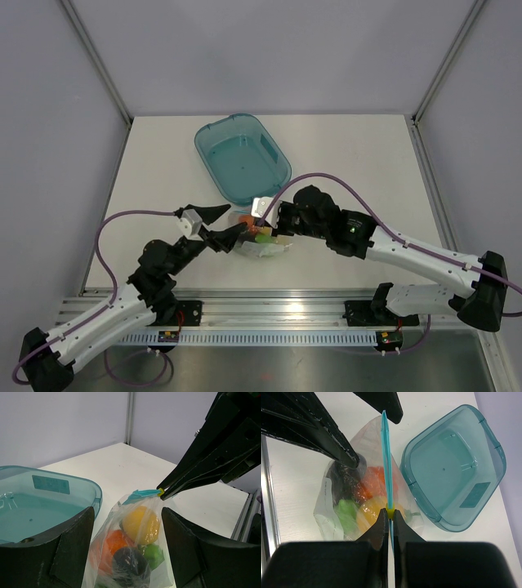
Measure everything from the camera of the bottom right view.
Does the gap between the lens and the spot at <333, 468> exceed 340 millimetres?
no
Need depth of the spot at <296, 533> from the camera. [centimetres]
approx. 30.0 centimetres
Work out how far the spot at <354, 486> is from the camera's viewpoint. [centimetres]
approx. 19.0 centimetres
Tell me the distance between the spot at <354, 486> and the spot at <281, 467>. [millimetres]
approx. 212 millimetres
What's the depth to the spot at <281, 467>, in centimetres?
approx. 30.8 centimetres
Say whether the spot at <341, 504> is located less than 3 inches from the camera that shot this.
no
